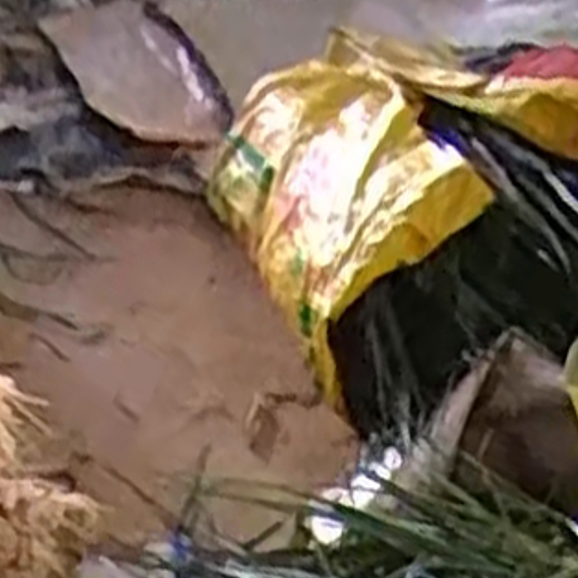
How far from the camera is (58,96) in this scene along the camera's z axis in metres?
1.962

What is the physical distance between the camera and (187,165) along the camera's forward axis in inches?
68.63

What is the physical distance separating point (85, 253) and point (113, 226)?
0.303ft

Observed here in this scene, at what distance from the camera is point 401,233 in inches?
48.39

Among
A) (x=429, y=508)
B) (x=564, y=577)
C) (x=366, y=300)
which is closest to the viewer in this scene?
(x=564, y=577)

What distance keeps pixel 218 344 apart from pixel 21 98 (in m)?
0.667

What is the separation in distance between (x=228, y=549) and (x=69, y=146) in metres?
0.804

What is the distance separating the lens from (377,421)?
1216 mm

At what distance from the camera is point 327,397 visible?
1.315 metres

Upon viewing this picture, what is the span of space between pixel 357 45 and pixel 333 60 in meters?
0.033

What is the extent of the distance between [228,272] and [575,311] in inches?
18.73

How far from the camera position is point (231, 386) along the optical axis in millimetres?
1421

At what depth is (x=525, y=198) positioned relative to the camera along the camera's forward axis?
4.290 ft

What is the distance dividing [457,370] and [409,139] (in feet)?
1.017

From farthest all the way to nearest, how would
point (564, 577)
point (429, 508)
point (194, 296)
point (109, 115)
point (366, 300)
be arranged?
point (109, 115) → point (194, 296) → point (366, 300) → point (429, 508) → point (564, 577)

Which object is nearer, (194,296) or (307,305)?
(307,305)

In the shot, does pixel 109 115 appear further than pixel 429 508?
Yes

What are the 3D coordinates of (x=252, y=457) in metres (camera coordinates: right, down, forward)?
(-0.034, 0.156, 1.286)

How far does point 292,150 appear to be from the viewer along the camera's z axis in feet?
5.112

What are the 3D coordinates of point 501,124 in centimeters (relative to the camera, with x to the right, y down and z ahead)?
(20.6, -15.9, 137.6)

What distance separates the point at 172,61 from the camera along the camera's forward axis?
2064mm

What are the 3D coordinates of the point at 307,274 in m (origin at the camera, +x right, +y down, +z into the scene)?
(0.018, -0.014, 1.337)

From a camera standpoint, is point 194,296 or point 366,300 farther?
point 194,296
